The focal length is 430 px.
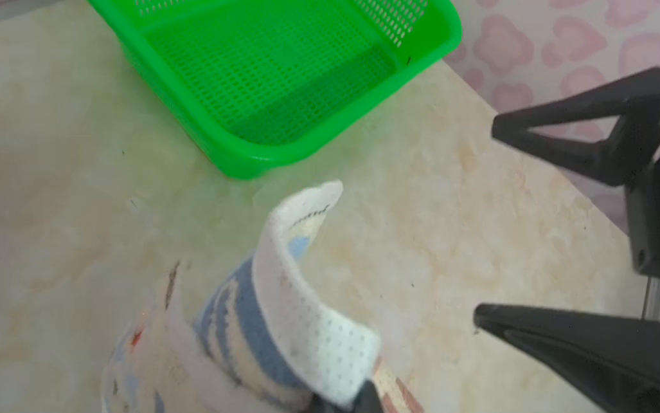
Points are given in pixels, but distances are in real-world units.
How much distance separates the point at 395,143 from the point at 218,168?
21.6 cm

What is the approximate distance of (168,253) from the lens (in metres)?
0.370

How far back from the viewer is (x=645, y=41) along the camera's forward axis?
1.709 ft

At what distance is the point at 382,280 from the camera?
434 millimetres

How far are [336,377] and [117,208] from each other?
0.335 m

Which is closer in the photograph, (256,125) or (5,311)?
(5,311)

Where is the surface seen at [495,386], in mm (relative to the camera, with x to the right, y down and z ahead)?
(160, 160, 430)

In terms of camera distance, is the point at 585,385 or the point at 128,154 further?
the point at 128,154

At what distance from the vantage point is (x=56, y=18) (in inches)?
16.56

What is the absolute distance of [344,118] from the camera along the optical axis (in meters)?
0.372

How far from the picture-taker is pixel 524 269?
508mm

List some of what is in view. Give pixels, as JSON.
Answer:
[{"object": "towel", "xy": [202, 401]}]

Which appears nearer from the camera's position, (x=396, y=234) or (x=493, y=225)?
(x=396, y=234)

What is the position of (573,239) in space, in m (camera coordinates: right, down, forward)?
(0.320, 0.038, 0.562)

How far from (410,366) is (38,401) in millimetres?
284

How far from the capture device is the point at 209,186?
40.8cm

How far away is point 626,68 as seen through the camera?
0.552 meters

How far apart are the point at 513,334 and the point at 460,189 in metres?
0.369
